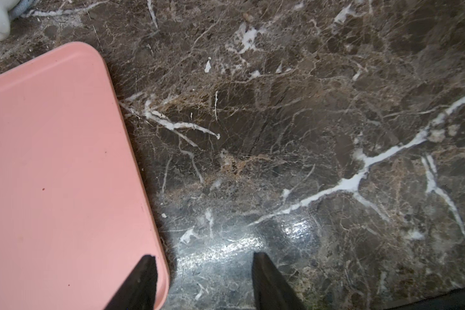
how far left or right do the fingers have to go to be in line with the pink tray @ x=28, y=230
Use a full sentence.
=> The lateral shift required before the jaws line up with the pink tray @ x=28, y=230 is 192 millimetres to the left.
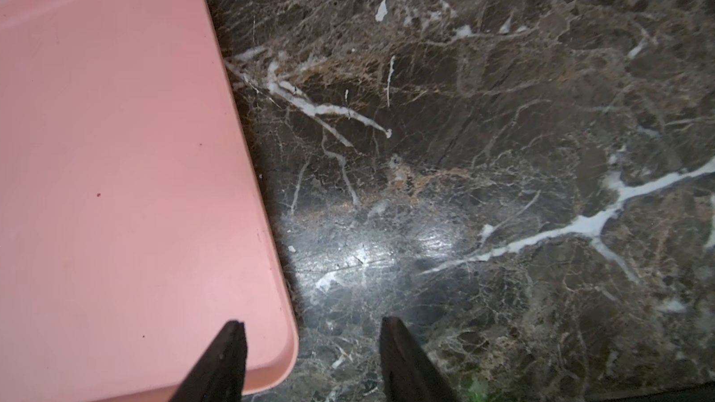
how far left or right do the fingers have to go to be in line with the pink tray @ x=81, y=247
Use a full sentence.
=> The lateral shift required before the jaws line up with the pink tray @ x=81, y=247 is 162 millimetres to the left.
